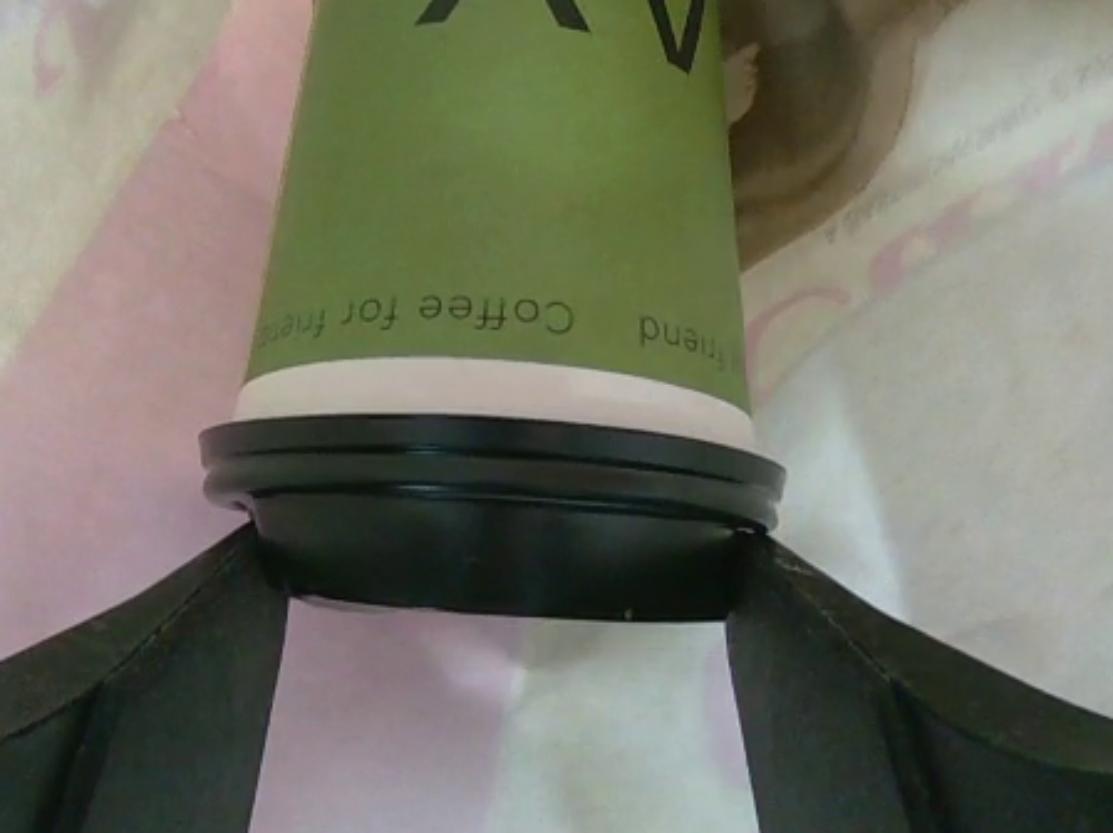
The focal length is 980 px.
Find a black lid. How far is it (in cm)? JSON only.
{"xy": [442, 514], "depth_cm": 11.4}
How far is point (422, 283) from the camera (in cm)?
12.0
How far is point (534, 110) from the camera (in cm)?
12.6
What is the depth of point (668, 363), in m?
0.12
